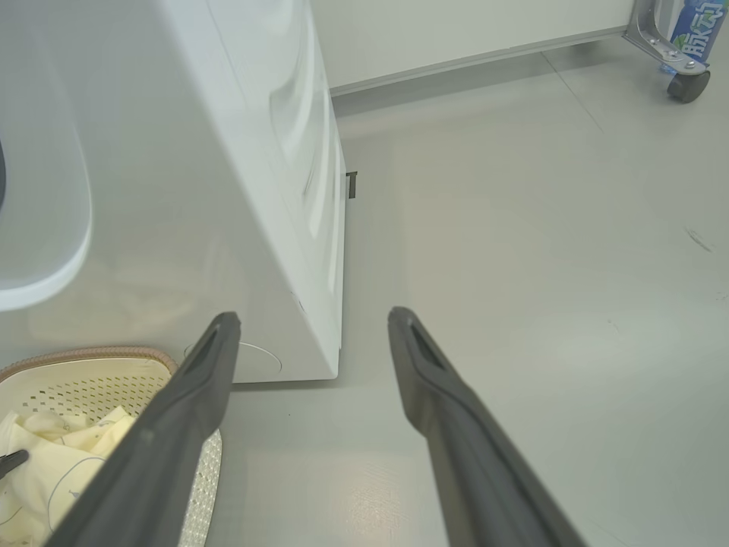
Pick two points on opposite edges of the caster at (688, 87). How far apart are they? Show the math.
Real size ≈ 5.9 cm
Edges: (667, 90), (706, 86)
Apparent size = √((706 - 667)² + (90 - 86)²) = 39 px
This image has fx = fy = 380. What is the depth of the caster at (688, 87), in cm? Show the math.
Depth = focal length · real size / apparent size = 380 · 5.9 / 39 = 57.5 cm
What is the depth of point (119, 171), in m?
0.221
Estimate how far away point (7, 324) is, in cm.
38.3
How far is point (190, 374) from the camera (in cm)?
8.4
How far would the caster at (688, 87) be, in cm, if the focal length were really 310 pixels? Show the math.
Depth = focal length · real size / apparent size = 310 · 5.9 / 39 = 46.9 cm
